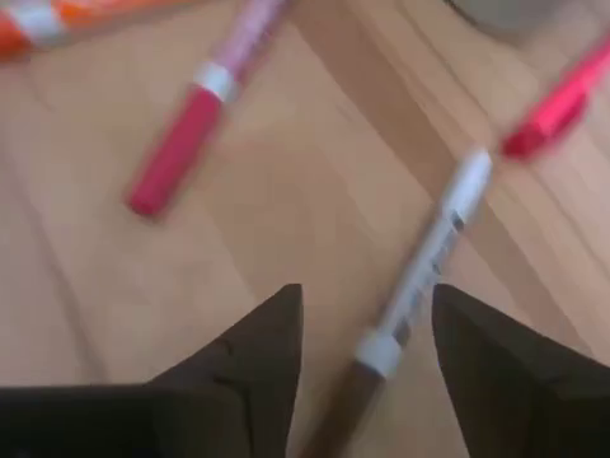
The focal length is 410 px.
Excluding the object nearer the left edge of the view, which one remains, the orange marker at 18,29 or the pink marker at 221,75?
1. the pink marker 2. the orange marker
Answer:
1
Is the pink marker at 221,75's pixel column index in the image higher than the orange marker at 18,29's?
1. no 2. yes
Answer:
2
